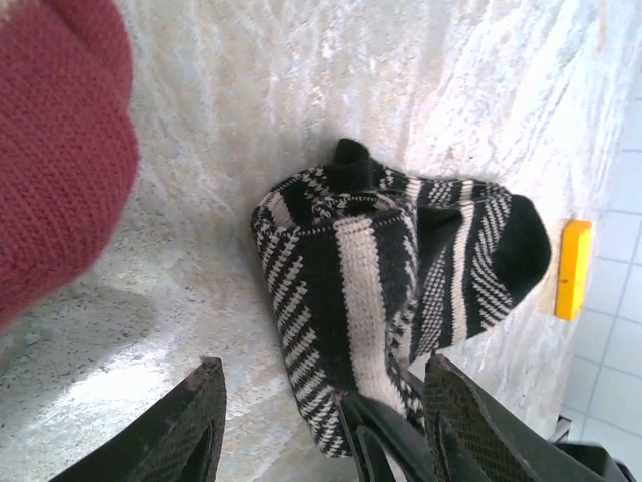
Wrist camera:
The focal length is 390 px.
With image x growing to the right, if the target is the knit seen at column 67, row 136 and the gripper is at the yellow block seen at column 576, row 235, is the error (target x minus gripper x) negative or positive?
negative
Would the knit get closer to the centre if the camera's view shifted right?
no
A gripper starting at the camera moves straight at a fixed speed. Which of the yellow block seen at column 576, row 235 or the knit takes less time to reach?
the knit
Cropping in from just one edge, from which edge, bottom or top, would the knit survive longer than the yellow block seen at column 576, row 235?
bottom
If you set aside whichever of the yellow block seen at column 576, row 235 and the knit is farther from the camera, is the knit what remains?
yes
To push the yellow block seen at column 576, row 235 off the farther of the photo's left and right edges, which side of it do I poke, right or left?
right
